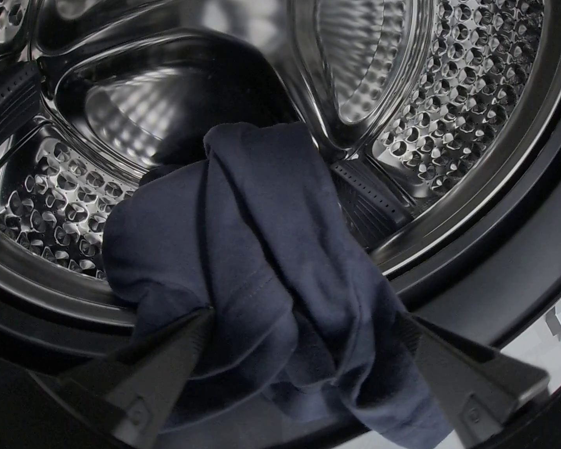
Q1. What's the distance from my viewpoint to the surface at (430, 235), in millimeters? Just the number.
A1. 109

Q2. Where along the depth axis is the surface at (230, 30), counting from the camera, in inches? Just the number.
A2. 5.9

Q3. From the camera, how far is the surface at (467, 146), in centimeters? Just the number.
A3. 18.8

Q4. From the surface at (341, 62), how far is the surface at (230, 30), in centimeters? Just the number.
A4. 14.1

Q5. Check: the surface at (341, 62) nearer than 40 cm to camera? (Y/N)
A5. Y

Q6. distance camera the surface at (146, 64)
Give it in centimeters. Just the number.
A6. 16.3

